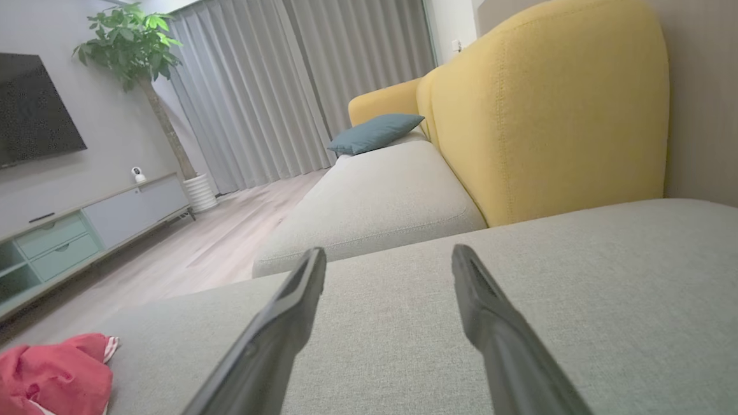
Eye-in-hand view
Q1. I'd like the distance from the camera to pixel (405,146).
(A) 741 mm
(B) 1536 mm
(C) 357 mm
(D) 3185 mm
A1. B

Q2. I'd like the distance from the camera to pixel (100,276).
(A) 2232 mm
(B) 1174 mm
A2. A

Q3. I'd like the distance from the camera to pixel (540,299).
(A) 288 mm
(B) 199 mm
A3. A

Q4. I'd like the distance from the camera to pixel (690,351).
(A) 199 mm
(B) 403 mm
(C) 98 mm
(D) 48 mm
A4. A

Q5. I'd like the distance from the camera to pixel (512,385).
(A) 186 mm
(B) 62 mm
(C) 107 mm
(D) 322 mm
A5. B

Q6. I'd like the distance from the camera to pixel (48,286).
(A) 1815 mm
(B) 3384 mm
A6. A

